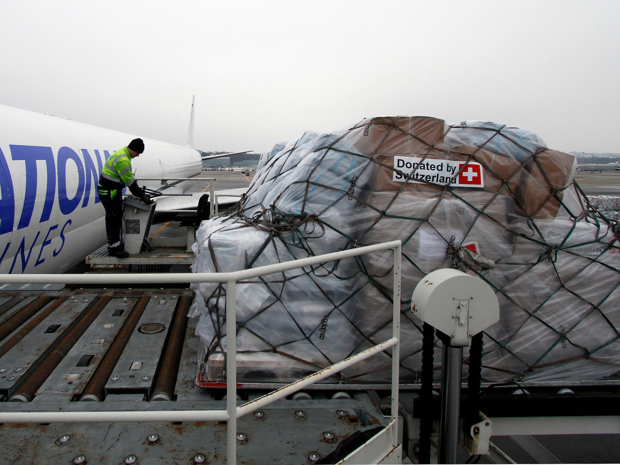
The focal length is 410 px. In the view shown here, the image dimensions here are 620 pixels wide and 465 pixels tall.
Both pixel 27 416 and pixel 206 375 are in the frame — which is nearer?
pixel 27 416

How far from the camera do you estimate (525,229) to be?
10.2 ft

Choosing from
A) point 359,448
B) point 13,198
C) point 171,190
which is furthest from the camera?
point 171,190

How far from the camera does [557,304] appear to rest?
310cm

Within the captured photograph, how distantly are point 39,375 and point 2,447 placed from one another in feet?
2.58

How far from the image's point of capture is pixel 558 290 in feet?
10.2

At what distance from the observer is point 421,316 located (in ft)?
7.65

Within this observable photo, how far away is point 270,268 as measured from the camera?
1.69 m

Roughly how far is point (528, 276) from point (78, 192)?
607 cm

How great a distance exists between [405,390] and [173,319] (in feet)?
7.37

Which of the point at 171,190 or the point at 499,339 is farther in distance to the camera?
the point at 171,190

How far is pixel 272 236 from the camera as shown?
3.11 metres

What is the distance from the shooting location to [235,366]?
1522 millimetres

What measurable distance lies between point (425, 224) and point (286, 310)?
1217 mm

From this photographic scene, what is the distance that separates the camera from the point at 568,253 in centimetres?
312

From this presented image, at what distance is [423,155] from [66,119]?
7.42 m

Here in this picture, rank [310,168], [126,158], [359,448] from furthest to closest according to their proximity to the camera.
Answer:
[126,158] → [310,168] → [359,448]

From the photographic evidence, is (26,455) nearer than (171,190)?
Yes

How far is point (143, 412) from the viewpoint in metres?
1.53

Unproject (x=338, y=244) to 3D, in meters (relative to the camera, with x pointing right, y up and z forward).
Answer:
(0.22, -0.09, 3.09)

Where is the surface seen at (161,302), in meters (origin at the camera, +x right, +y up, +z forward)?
(-1.58, -0.74, 4.31)

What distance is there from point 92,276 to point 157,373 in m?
1.64

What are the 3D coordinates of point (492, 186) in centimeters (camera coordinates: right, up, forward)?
(140, 35, 315)
